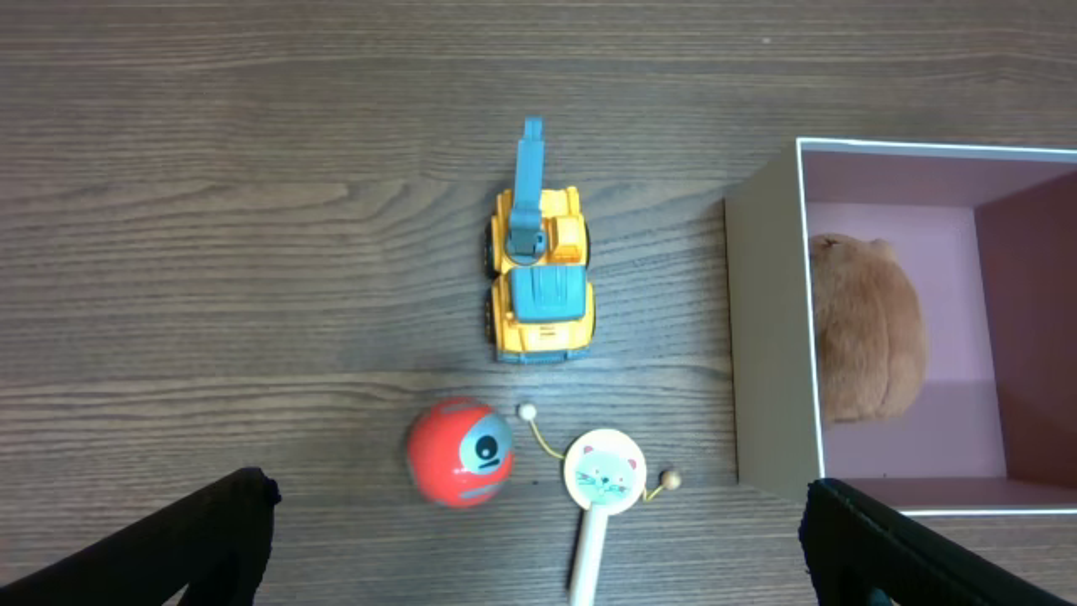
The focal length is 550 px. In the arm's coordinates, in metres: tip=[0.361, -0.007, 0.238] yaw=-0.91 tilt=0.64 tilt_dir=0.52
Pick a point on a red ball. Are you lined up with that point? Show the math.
Red ball: at (461, 435)
Going straight down, the gripper lands at: (501, 433)
Gap right in the picture ≈ -0.021 m
Gap up in the picture ≈ 0.000 m
Picture right, in the arm's axes = (cos(yaw), sin(yaw)) = (cos(-0.91), sin(-0.91)) = (0.614, -0.790)
Picture up, in the arm's axes = (-sin(yaw), cos(yaw)) = (0.790, 0.614)
Move = gap right × picture right + gap up × picture up = -0.021 × (0.614, -0.790) + 0.000 × (0.790, 0.614) = (-0.013, 0.017) m
Goal = tip + move = (0.361, -0.007) + (-0.013, 0.017) = (0.348, 0.010) m
Length of the move = √((-0.013)² + 0.017²) = 0.021 m
Lined up (within 0.02 m)? 0.021 ≥ 0.02, so no
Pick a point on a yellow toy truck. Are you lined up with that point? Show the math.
Yellow toy truck: at (535, 251)
Going straight down, the gripper lands at: (501, 433)
Gap right in the picture ≈ 0.016 m
Gap up in the picture ≈ 0.094 m
Picture right, in the arm's axes = (cos(yaw), sin(yaw)) = (cos(-0.91), sin(-0.91)) = (0.614, -0.790)
Picture up, in the arm's axes = (-sin(yaw), cos(yaw)) = (0.790, 0.614)
Move = gap right × picture right + gap up × picture up = 0.016 × (0.614, -0.790) + 0.094 × (0.790, 0.614) = (0.084, 0.045) m
Goal = tip + move = (0.361, -0.007) + (0.084, 0.045) = (0.445, 0.038) m
Length of the move = √(0.084² + 0.045²) = 0.095 m
Lined up (within 0.02 m)? 0.095 ≥ 0.02, so no
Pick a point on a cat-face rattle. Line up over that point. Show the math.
Cat-face rattle: at (603, 460)
Going straight down, the gripper lands at: (501, 433)
Gap right in the picture ≈ 0.063 m
Gap up in the picture ≈ -0.018 m
Picture right, in the arm's axes = (cos(yaw), sin(yaw)) = (cos(-0.91), sin(-0.91)) = (0.614, -0.790)
Picture up, in the arm's axes = (-sin(yaw), cos(yaw)) = (0.790, 0.614)
Move = gap right × picture right + gap up × picture up = 0.063 × (0.614, -0.790) + (-0.018) × (0.790, 0.614) = (0.024, -0.061) m
Goal = tip + move = (0.361, -0.007) + (0.024, -0.061) = (0.385, -0.068) m
Length of the move = √(0.024² + (-0.061)²) = 0.066 m
Lined up to begin with (within 0.02 m)? 0.066 ≥ 0.02, so no
